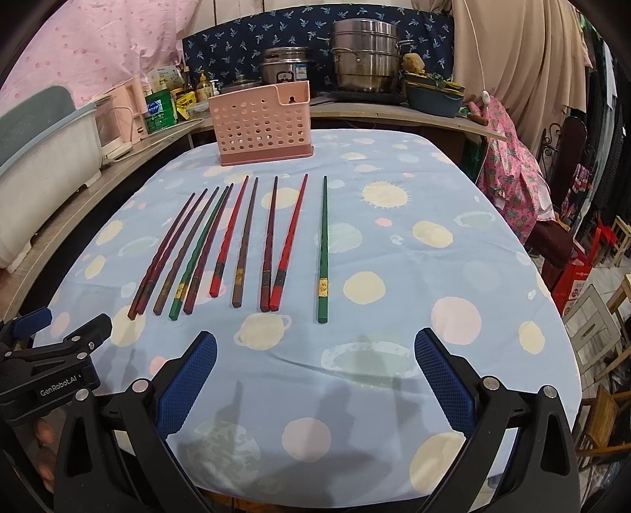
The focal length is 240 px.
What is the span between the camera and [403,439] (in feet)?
0.38

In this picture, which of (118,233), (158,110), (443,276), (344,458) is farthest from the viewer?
(158,110)

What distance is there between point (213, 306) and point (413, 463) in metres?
0.20

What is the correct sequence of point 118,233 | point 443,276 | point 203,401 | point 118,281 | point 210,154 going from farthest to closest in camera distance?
point 210,154 → point 118,233 → point 118,281 → point 443,276 → point 203,401

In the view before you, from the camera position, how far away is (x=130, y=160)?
41.8 cm

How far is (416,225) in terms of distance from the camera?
0.26m

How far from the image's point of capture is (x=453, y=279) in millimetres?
200

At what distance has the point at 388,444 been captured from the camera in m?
0.11

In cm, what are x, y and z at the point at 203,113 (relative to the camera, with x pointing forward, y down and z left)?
(75.9, -60.3, 45.1)

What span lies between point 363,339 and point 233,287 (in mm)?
122

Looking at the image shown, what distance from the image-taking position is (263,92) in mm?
334

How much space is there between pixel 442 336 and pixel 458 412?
0.11 metres

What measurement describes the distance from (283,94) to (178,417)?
0.50 metres

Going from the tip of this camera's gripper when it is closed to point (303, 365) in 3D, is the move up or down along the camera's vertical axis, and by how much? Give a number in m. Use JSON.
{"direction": "down", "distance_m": 0.032}

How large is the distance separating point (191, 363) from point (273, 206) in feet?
0.79

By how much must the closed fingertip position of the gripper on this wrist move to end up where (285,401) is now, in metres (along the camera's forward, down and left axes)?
(0.011, 0.052, 0.022)

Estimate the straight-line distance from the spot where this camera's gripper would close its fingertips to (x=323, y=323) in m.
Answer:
0.05

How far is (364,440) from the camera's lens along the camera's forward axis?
118 mm

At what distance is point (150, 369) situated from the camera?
0.15 metres

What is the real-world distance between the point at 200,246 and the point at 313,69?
0.98m

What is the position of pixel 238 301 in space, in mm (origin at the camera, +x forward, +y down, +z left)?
(194, 30, 65)

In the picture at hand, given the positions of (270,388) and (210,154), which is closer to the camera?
(270,388)

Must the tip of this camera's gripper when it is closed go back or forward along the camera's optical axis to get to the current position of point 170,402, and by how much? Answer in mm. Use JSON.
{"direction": "back", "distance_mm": 66}

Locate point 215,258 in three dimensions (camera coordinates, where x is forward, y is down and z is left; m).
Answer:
(0.241, -0.007, 0.106)

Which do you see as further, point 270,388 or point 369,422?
point 270,388

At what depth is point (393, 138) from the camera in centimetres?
50.2

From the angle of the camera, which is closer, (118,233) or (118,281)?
(118,281)
